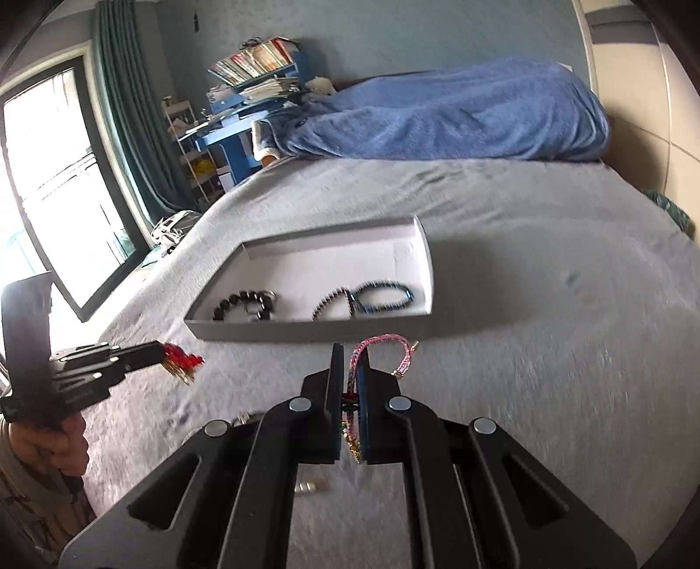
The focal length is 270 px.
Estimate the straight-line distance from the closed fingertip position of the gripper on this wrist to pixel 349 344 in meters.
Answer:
0.135

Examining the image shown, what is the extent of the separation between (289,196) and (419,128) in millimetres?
507

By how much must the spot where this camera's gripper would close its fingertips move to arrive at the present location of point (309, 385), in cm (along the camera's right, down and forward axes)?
(-1.5, -0.1, -3.6)

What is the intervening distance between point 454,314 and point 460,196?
324mm

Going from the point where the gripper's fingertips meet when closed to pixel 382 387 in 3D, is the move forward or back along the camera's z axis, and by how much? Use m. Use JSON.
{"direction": "back", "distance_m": 0.038}

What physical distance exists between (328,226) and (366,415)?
34.7 centimetres

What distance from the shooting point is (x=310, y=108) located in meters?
1.093

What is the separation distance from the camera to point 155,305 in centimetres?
40.8

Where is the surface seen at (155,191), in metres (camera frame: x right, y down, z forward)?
(-1.407, -0.711, 1.523)

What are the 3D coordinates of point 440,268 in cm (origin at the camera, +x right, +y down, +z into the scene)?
(11.8, -2.4, 32.5)

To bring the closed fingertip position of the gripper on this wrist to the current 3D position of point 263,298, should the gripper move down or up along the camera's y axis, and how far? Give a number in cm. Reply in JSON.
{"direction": "up", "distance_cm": 2.3}

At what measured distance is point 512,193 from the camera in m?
0.457

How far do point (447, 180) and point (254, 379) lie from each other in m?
0.565

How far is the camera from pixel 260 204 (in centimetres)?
68.9

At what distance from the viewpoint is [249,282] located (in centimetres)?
39.4

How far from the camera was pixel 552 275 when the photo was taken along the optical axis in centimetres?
26.3

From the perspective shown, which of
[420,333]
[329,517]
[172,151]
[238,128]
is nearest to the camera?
[329,517]

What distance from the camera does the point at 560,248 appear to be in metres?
0.298

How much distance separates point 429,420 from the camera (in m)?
0.070

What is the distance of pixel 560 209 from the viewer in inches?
14.92

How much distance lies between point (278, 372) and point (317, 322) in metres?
0.066

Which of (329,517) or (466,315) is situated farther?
(466,315)

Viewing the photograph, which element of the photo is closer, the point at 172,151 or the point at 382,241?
the point at 382,241

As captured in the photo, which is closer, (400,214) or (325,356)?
(325,356)

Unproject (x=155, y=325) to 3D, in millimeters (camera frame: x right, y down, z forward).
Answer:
(-319, 63, 365)

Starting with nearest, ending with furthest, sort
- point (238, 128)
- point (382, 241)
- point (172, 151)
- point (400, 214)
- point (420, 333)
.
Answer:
point (420, 333) < point (382, 241) < point (400, 214) < point (238, 128) < point (172, 151)

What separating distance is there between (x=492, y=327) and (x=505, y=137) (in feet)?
2.483
